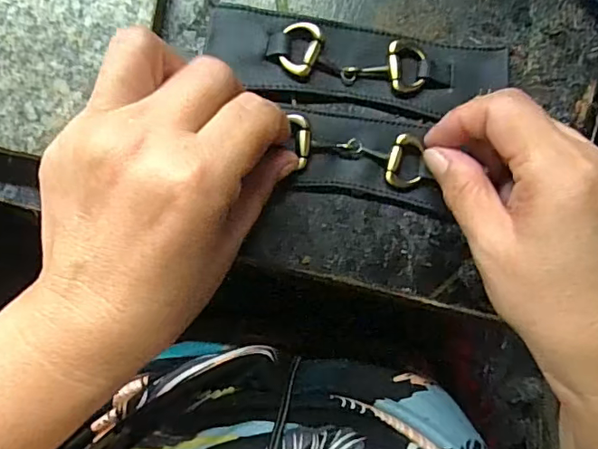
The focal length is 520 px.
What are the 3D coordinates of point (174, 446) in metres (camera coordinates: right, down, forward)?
(-0.062, 0.110, 0.257)

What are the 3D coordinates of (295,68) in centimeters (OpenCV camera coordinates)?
(-0.2, -7.4, 25.0)

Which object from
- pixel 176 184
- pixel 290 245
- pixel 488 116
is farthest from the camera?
pixel 290 245

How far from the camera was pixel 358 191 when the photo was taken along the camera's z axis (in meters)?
0.255

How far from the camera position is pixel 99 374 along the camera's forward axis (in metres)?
0.190

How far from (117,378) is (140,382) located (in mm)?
124

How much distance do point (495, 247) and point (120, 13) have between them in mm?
188

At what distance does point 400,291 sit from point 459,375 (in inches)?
8.94

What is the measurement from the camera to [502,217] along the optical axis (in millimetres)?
215

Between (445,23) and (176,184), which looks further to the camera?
(445,23)

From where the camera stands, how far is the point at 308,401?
28.3 cm

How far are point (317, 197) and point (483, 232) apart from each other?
8.0cm

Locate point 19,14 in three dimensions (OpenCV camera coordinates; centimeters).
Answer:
(-11.8, -8.9, 22.6)

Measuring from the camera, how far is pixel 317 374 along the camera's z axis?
0.305 m

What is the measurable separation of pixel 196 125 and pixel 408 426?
0.678 ft

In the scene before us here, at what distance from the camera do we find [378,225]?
0.257m

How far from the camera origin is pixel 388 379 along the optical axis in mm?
313

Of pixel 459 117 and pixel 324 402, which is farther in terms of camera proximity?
pixel 324 402

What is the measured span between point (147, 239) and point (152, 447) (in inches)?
5.28

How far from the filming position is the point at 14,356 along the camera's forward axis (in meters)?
0.187

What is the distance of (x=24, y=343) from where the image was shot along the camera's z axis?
0.187 m

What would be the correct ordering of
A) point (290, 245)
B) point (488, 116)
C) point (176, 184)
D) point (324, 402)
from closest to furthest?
point (176, 184)
point (488, 116)
point (290, 245)
point (324, 402)

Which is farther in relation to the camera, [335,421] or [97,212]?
[335,421]
